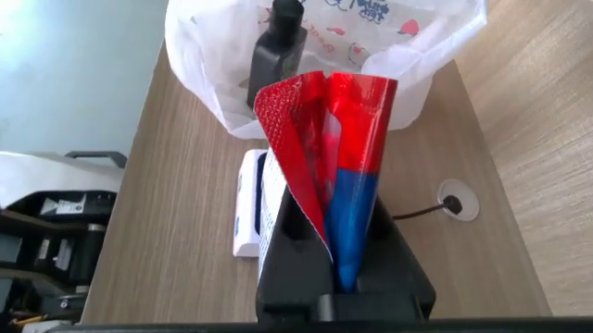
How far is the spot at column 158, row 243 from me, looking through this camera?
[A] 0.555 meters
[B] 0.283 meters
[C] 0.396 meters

B

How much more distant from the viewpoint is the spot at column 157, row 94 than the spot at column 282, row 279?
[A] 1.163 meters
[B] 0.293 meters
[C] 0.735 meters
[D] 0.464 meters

B

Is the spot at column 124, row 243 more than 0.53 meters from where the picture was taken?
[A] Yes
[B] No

B

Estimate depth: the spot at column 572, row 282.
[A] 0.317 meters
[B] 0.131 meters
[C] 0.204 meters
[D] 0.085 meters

A

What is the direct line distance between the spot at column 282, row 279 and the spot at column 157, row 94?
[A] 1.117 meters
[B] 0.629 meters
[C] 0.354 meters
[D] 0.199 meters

C

